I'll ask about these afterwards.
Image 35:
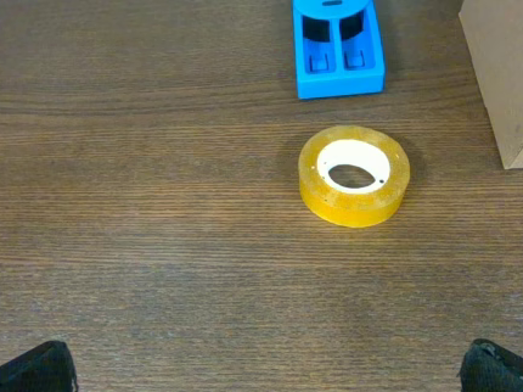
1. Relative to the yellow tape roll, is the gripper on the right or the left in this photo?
Left.
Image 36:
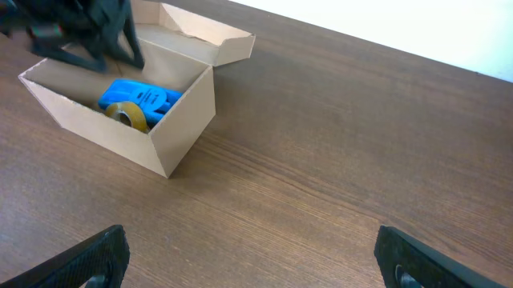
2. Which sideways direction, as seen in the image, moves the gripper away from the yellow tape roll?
Right.
